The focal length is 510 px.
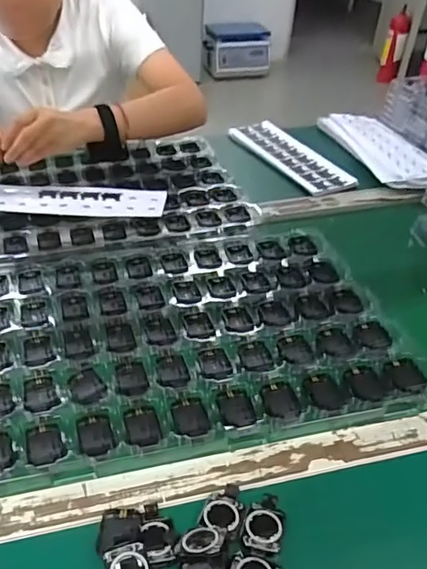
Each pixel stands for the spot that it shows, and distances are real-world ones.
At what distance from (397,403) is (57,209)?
538 millimetres

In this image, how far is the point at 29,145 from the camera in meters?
0.764

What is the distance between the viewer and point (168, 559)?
365 millimetres

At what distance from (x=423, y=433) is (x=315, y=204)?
0.458 meters

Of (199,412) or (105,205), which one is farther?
(105,205)

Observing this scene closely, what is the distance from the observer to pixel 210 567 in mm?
359

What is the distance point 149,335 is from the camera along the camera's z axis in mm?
575

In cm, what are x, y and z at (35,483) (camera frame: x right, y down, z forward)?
(-15.6, 17.5, 41.6)

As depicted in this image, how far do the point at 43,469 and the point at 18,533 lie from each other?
5.9 cm

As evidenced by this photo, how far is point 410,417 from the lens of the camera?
1.664 ft

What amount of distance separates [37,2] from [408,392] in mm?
805

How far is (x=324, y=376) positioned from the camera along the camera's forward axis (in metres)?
0.536

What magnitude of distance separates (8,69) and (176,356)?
69.7cm

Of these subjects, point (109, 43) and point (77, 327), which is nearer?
point (77, 327)

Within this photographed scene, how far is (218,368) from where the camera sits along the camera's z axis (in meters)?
0.536

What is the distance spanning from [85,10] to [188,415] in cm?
79.6

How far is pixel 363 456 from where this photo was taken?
470 mm

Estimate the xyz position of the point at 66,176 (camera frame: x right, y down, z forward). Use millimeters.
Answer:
(-247, -176, 866)

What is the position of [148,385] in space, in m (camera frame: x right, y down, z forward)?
(-0.066, 0.105, 0.509)

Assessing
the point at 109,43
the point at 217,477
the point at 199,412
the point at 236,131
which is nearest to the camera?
the point at 217,477

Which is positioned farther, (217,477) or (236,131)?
(236,131)

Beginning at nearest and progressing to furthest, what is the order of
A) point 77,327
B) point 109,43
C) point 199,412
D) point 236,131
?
1. point 199,412
2. point 77,327
3. point 109,43
4. point 236,131

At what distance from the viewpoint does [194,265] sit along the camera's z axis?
69.2cm
